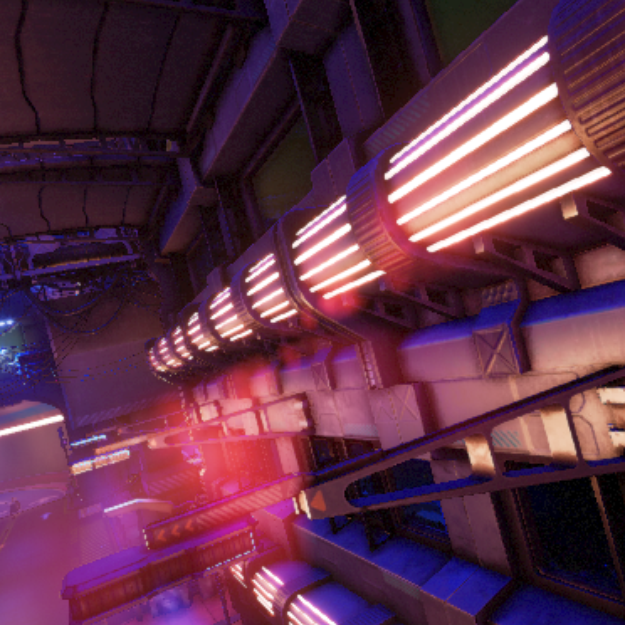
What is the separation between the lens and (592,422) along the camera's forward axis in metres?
3.60

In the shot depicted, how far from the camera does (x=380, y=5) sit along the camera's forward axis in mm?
5385

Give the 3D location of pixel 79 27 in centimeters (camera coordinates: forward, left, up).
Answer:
(649, 278, 337)

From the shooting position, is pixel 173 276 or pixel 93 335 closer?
pixel 173 276

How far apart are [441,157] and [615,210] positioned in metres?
0.97

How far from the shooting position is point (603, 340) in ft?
11.2

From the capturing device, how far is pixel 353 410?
6527 mm

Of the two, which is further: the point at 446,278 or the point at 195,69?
the point at 195,69

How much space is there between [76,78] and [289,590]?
26.2 feet

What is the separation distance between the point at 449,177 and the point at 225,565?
236cm

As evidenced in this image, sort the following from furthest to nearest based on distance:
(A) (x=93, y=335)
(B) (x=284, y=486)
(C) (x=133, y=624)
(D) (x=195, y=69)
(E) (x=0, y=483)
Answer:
(E) (x=0, y=483), (A) (x=93, y=335), (C) (x=133, y=624), (D) (x=195, y=69), (B) (x=284, y=486)

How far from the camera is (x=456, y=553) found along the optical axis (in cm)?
594

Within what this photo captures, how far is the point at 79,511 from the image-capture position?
148ft

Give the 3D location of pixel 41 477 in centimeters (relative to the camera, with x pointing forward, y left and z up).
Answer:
(7066, 3663, -2241)

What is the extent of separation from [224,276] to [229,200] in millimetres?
1456

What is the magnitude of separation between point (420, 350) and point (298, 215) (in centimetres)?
174

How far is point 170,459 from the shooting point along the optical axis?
2928 cm

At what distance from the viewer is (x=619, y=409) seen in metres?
3.29

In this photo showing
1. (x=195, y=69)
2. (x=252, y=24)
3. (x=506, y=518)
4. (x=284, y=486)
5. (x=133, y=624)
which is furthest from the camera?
(x=133, y=624)

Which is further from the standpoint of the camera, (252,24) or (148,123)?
(148,123)

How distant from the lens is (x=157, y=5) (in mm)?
5877

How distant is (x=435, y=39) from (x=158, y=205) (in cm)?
845

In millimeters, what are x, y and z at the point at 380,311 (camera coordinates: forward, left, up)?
(5123, -639, -3)
